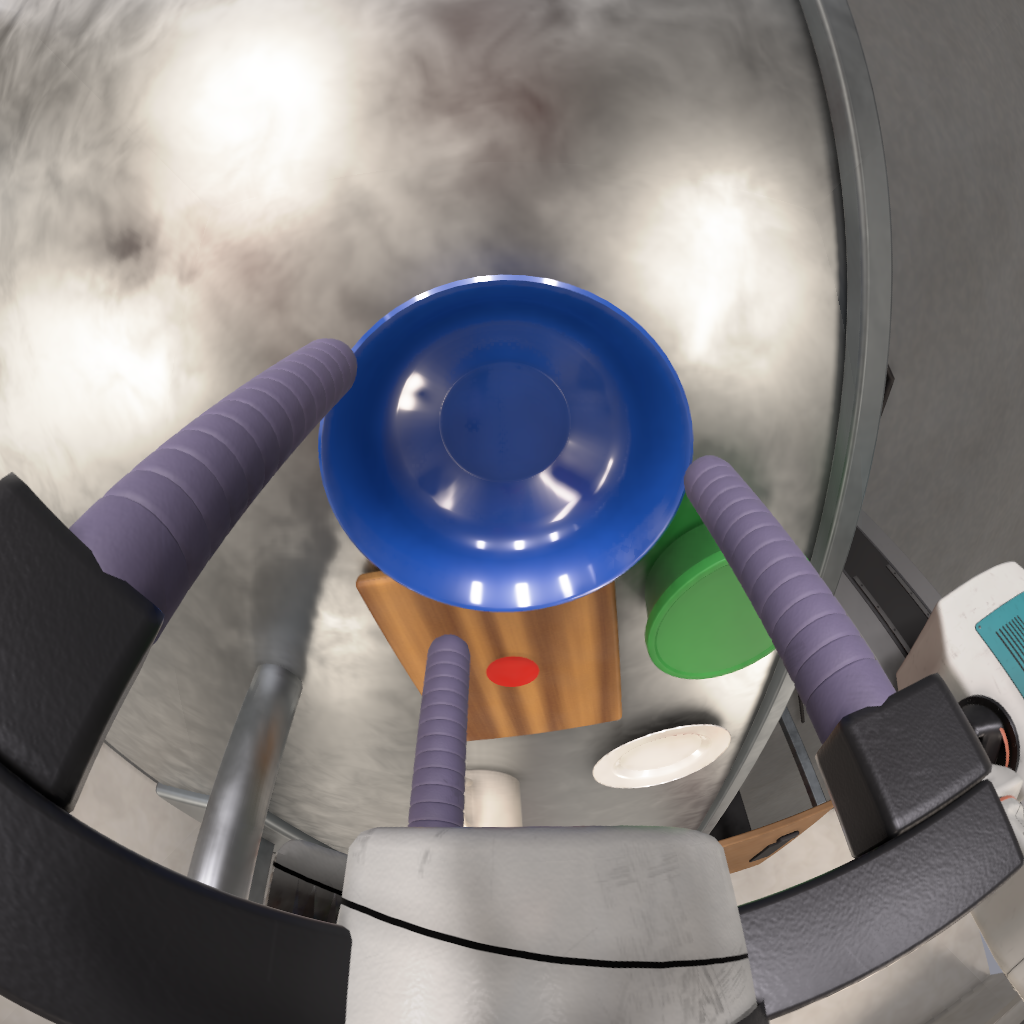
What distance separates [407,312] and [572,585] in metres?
0.16

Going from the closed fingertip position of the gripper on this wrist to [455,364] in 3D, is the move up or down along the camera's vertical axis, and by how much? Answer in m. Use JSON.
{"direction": "up", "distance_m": 0.074}

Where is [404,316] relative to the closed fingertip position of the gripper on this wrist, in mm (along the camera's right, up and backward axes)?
(-37, 74, -16)

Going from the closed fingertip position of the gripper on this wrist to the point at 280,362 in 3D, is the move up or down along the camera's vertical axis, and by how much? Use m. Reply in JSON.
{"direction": "up", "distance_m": 0.030}

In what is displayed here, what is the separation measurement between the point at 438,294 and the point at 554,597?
16.3cm

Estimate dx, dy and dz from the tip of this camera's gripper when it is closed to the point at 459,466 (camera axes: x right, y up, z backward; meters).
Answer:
(-0.026, 0.025, -0.114)

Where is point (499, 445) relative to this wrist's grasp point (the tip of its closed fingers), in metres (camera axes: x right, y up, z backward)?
(-0.003, 0.036, -0.108)

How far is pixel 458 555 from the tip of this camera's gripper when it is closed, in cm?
11.9

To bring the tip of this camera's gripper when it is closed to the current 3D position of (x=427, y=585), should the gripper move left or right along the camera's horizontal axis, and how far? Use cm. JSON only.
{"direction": "left", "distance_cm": 4.1}

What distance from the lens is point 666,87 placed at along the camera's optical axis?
143mm

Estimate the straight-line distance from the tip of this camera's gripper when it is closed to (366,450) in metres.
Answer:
0.11

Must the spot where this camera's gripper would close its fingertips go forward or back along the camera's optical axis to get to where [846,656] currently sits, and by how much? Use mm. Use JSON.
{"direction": "back", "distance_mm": 80}

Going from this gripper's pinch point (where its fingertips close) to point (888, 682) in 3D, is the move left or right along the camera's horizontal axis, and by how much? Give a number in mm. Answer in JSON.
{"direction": "right", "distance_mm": 71}

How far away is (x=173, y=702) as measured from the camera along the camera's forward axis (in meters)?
0.43

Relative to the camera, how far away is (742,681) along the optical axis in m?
0.41

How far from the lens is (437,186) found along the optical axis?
0.18 metres

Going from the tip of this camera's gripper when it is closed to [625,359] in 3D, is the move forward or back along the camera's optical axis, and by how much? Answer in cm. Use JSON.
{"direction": "forward", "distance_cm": 5.4}

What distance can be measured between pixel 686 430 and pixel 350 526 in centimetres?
16.3

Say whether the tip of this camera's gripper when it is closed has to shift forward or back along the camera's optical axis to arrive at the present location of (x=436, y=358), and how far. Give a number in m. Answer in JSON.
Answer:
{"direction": "forward", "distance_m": 0.070}

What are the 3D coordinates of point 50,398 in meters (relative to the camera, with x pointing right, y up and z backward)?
(-0.368, 0.090, -0.209)
